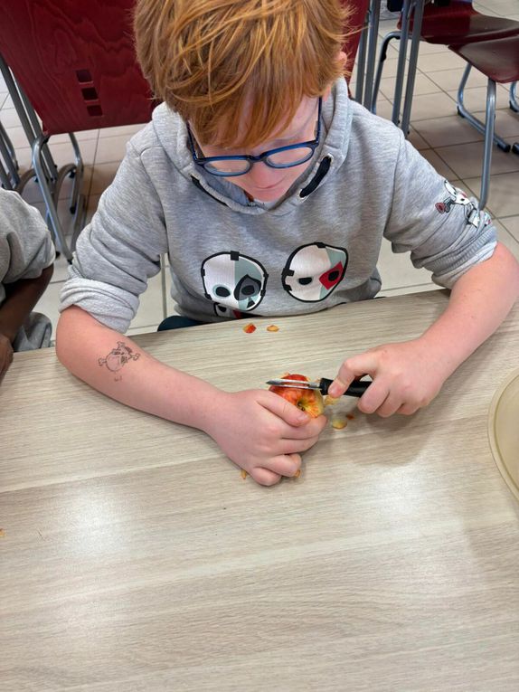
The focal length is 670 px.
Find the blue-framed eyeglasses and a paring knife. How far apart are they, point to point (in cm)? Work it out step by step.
Blue-framed eyeglasses: pixel (267, 156), depth ~ 67.6 cm
Paring knife: pixel (323, 385), depth ~ 70.3 cm
Offset in the image plane ~ 24.0 cm
Depth offset = 70.3 - 67.6 = 2.7 cm
Straight-line distance = sqrt(offset in the image plane**2 + depth offset**2) = sqrt(24.0**2 + 2.7**2) = 24.2 cm
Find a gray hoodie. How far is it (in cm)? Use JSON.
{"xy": [270, 238], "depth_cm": 85.5}
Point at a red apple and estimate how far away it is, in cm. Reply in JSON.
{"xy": [301, 396], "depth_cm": 70.4}
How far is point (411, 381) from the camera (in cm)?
68.5
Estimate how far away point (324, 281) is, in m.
0.911
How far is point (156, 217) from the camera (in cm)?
82.7
